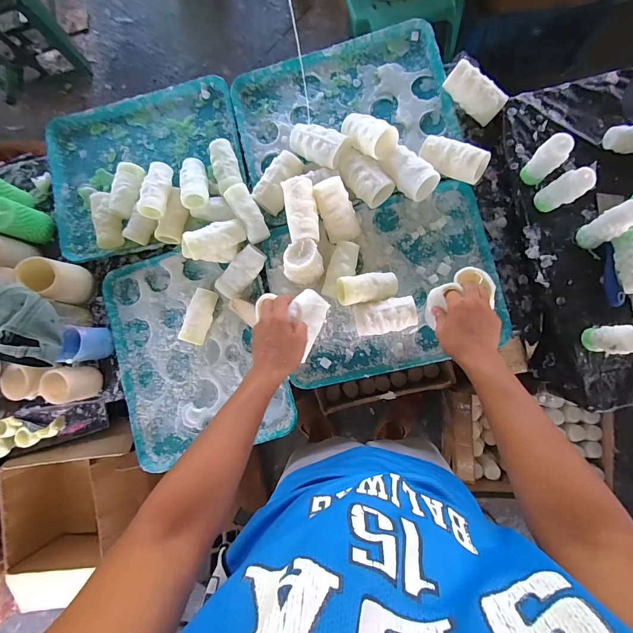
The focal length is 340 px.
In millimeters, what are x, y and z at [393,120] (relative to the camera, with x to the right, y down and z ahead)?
(162, -411, 721)

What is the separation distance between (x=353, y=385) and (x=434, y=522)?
0.890 metres

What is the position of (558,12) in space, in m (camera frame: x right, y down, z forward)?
(0.777, -0.975, 1.095)

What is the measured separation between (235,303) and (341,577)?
0.517 metres

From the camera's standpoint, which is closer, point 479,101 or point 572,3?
point 479,101

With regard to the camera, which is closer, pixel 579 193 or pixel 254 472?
pixel 579 193

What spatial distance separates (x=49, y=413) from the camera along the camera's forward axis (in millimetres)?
813

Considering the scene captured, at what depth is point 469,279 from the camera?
571 millimetres

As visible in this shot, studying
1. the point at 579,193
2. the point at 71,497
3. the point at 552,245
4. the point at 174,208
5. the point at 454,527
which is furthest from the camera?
the point at 71,497

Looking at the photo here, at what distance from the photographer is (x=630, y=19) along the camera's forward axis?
1514 millimetres

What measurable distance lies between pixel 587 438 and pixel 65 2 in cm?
281.0

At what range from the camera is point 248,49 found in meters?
1.571

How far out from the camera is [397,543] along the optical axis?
1.003ft

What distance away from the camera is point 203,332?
27.66 inches

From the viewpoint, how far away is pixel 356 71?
73.3cm

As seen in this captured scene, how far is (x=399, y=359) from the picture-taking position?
2.211 feet

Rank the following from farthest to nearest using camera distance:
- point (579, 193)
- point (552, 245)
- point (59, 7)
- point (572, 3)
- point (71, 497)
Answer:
point (59, 7)
point (71, 497)
point (572, 3)
point (552, 245)
point (579, 193)

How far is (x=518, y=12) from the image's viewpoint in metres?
1.102

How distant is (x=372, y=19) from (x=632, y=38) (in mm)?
1447

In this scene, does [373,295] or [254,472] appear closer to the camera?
[373,295]

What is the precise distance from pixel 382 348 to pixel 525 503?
35.0 centimetres

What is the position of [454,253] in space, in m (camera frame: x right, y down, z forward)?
(0.273, -0.125, 0.679)

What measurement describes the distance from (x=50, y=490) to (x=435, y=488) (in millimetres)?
1522
